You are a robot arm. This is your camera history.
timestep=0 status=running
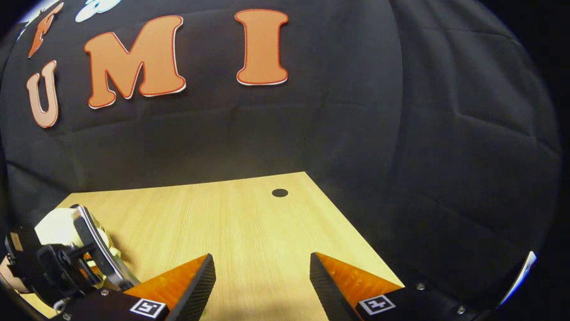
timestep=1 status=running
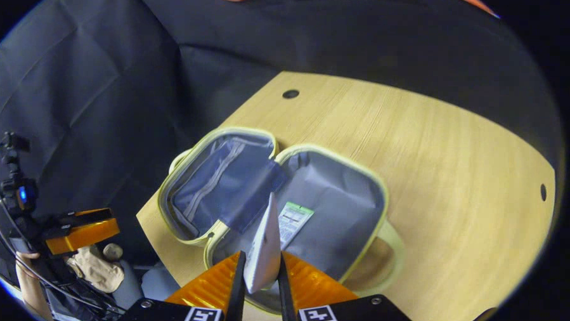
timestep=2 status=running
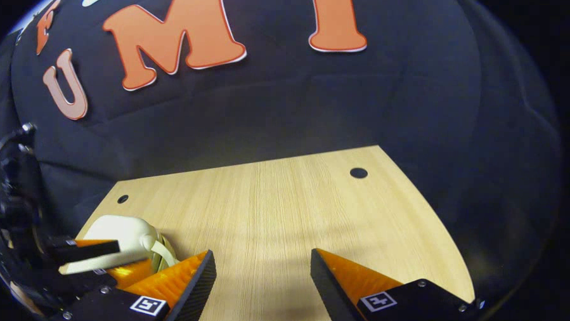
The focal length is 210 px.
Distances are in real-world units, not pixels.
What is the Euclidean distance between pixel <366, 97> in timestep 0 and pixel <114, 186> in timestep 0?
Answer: About 1.069 metres, straight-line.
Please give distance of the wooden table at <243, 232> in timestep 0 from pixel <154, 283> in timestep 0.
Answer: 0.400 metres or so.
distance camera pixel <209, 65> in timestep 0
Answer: Estimated at 0.532 metres.
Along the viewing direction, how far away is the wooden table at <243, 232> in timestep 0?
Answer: It's 0.463 metres away.
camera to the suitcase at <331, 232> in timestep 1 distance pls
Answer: Somewhere near 0.310 metres.
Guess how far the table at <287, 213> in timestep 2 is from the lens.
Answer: The table at <287, 213> in timestep 2 sits about 0.466 metres away.
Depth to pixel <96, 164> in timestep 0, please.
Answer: Somewhere near 0.537 metres.
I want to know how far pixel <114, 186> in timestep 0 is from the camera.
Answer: Pixel <114, 186> in timestep 0 sits about 0.601 metres away.
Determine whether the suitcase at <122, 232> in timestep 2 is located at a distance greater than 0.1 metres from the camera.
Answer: yes
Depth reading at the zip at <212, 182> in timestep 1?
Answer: Its depth is about 0.430 metres.
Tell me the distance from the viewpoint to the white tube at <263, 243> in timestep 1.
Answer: About 0.108 metres from the camera.
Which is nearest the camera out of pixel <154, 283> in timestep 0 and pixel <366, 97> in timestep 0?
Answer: That's pixel <154, 283> in timestep 0.
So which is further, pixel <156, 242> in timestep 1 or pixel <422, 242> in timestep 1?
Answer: Pixel <156, 242> in timestep 1 is the more distant one.
